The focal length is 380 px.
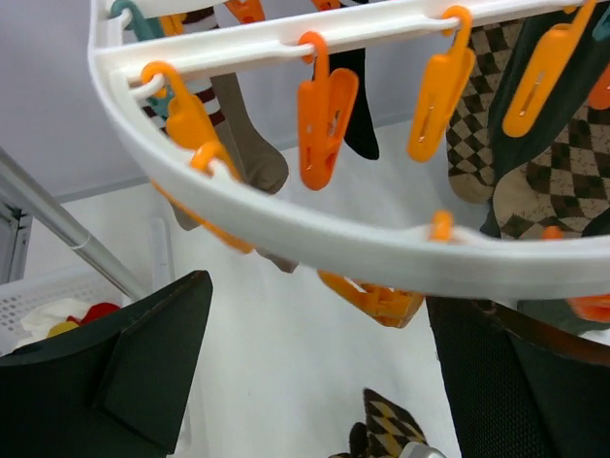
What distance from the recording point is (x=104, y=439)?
3.15 inches

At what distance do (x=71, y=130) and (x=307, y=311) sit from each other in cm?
50.5

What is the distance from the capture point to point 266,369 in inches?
21.21

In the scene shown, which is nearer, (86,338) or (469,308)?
(86,338)

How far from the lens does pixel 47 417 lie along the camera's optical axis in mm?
64

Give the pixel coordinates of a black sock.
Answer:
(361, 109)

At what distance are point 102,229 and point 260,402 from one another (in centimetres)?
42.8

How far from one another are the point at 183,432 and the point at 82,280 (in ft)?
0.823

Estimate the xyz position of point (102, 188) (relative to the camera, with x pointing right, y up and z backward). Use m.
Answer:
(-0.402, 0.080, -0.754)

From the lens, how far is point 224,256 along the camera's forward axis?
64.3 cm

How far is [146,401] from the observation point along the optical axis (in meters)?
0.097

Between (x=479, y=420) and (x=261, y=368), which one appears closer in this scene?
(x=479, y=420)

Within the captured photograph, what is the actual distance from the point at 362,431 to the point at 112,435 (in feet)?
1.049

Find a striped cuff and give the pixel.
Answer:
(211, 107)

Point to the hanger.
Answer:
[287, 225]

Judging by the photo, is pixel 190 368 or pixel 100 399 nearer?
pixel 100 399

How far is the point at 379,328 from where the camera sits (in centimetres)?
55.4

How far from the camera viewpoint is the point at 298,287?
1.970 feet

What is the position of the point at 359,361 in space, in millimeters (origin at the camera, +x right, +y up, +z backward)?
(77, -187, -533)

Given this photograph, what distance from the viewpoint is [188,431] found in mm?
500
